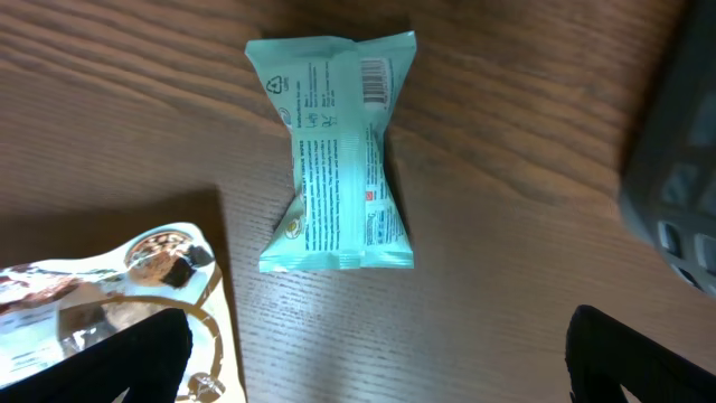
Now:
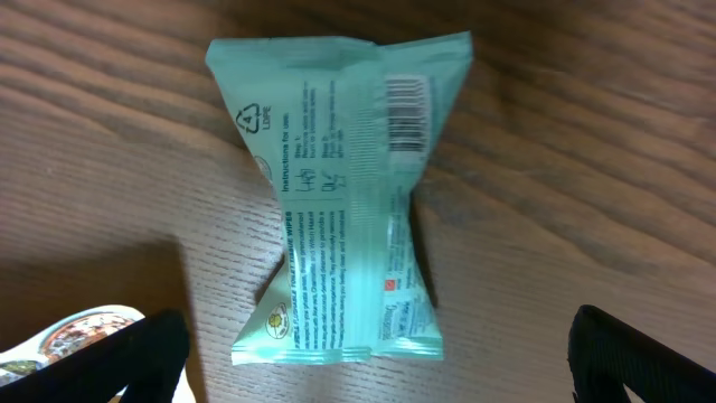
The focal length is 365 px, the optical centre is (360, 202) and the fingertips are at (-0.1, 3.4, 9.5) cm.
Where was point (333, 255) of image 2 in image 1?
[330, 170]
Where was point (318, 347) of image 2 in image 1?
[321, 248]
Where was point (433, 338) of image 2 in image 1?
[406, 253]
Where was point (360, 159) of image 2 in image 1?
[346, 106]
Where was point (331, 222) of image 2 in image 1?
[328, 147]
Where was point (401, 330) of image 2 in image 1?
[379, 236]
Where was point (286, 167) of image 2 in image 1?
[299, 112]
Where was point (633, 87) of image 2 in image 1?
[532, 67]
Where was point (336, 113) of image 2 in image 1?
[329, 80]
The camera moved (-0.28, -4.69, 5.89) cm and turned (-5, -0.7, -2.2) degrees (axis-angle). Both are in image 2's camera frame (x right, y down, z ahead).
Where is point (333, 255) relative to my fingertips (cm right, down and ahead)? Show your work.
Same point in image 1: (330, 170)
Lens distortion: small
With the camera's turn undone = (330, 170) rotated by (5, 0.7, 2.2) degrees = (336, 137)
Disparity in y = 137 − 255 = -118 px
Pixels from centre = 137 − 202 = -65 px
Depth = (focal length × move down − pixels from centre × move ahead) / disparity = (365 × (-4.69) − (-65) × 5.89) / (-118) = (-1711.85 − (-382.85)) / (-118) = -1329 / (-118) = 11.3 cm
Right of the camera = (x − centre x) × depth / focal length = (333 − 360) × 11.3 / 365 = -0.8 cm
Down from the camera = (y − centre y) × depth / focal length = (255 − 202) × 11.3 / 365 = 1.6 cm
From the fingertips = (right, down, depth) − fingertips = (-0.8, 1.6, 11.3) − (-0.1, 3.4, 9.5) = (-0.7, -1.8, 1.8) cm
If I closed now, would that point be between the fingertips? no
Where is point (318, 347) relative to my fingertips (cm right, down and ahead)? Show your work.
Same point in image 1: (321, 248)
Lens distortion: small
With the camera's turn undone = (321, 248) rotated by (5, 0.7, 2.2) degrees = (325, 214)
Disparity in y = 214 − 347 = -133 px
Pixels from centre = 214 − 202 = 12 px
Depth = (focal length × move down − pixels from centre × move ahead) / disparity = (365 × (-4.69) − 12 × 5.89) / (-133) = (-1711.85 − 70.68) / (-133) = -1782.53 / (-133) = 13.4 cm
Right of the camera = (x − centre x) × depth / focal length = (318 − 360) × 13.4 / 365 = -1.5 cm
Down from the camera = (y − centre y) × depth / focal length = (347 − 202) × 13.4 / 365 = 5.3 cm
From the fingertips = (right, down, depth) − fingertips = (-1.5, 5.3, 13.4) − (-0.1, 3.4, 9.5) = (-1.4, 1.9, 3.9) cm
If I closed now, would that point be between the fingertips? no
